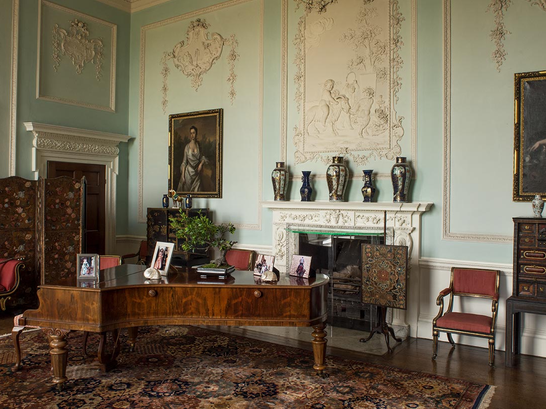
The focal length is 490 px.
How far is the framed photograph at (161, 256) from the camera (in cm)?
461.3
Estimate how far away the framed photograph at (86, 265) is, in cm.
430.1
